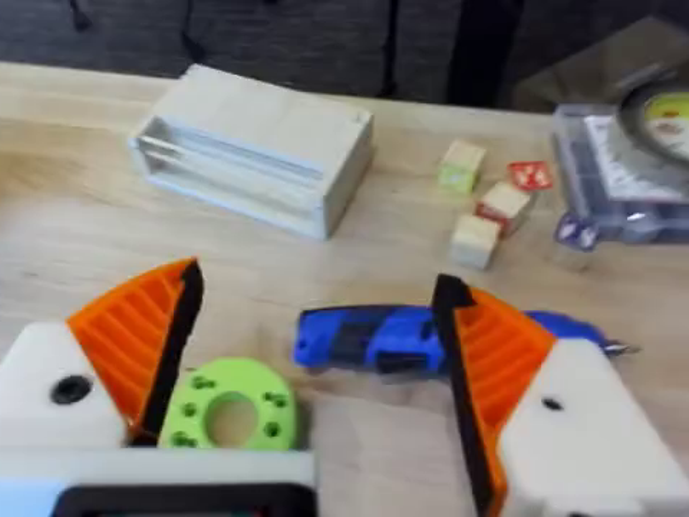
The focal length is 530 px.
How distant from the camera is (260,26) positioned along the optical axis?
83.75 inches

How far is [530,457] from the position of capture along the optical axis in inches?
4.58

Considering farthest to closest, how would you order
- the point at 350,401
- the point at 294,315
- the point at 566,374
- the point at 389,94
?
1. the point at 389,94
2. the point at 294,315
3. the point at 350,401
4. the point at 566,374

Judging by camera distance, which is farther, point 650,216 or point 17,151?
point 17,151

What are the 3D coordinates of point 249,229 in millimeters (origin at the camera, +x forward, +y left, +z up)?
(449, 83, 26)

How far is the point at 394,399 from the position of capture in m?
0.367

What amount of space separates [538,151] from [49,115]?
1.621 feet

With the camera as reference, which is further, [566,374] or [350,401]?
[350,401]

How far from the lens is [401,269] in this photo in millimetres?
426

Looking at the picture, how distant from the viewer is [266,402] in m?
0.345

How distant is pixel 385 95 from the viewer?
5.312 feet

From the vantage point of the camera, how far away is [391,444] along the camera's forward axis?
0.351 meters

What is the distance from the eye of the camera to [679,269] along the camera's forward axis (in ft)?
1.400

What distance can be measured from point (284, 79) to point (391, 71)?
54.1 cm

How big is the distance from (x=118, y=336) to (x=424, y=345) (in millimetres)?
234

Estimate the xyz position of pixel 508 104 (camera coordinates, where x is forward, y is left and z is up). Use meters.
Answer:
(1.886, -0.575, 0.544)

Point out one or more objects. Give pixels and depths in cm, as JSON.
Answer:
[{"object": "blue pen-shaped power screwdriver", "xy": [394, 338], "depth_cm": 35.0}]

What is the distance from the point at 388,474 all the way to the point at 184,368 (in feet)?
0.526
